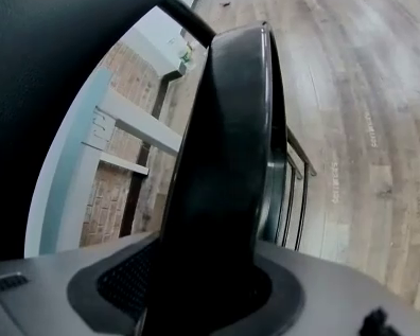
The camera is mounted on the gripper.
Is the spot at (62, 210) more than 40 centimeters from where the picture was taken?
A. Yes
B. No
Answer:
B
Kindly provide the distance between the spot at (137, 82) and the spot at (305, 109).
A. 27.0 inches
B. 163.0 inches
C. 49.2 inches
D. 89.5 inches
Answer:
C
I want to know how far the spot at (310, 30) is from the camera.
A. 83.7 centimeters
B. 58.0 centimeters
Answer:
A
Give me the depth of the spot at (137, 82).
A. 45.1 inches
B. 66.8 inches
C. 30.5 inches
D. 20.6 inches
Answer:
A
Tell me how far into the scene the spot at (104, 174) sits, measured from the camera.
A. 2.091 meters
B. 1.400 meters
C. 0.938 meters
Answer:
C
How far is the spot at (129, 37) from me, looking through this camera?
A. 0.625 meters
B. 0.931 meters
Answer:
B
